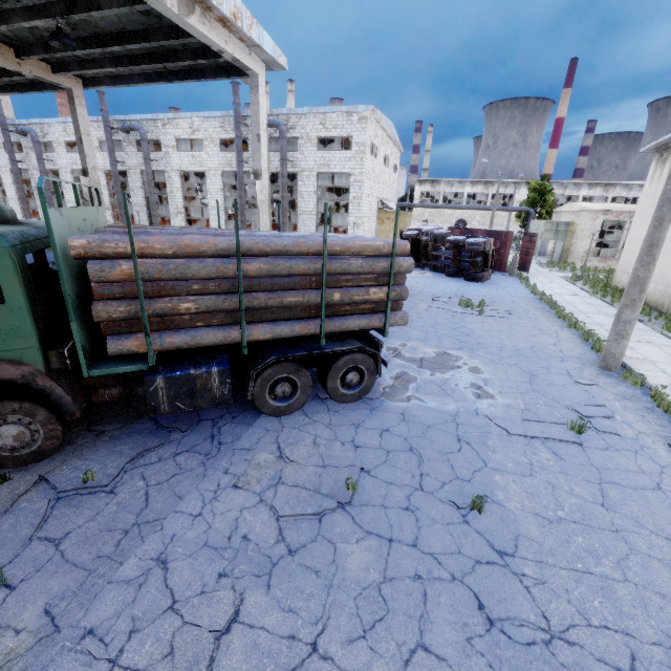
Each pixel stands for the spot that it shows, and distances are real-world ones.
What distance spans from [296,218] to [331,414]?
44.3 meters

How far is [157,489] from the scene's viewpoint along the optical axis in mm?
5184

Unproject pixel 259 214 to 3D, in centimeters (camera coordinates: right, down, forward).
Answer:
(-238, -379, 1049)

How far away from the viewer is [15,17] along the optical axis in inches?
313

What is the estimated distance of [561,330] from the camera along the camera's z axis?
13359 mm

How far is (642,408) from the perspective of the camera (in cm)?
802

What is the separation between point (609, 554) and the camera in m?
4.48

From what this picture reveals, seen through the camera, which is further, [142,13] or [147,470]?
[142,13]

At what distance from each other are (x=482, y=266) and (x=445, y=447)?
18.8 meters

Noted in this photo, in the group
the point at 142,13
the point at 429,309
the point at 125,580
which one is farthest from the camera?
the point at 429,309

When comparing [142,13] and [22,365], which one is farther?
[142,13]

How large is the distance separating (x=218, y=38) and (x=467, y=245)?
17979 millimetres

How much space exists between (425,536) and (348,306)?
4092 mm

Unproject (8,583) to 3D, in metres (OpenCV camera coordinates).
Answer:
(-3.73, 2.83, 3.84)

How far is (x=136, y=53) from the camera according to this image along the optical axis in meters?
9.63

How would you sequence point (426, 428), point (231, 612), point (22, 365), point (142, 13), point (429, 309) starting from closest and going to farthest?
point (231, 612), point (22, 365), point (426, 428), point (142, 13), point (429, 309)

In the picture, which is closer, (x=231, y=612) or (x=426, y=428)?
(x=231, y=612)

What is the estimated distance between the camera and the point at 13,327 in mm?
4742

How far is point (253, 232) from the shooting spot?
7.35 metres

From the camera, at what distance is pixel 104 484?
5.07m

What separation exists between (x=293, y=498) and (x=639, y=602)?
441 cm

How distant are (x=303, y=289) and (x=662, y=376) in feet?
35.6

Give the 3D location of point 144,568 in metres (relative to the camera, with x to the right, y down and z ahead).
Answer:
(-2.31, 2.82, 4.05)
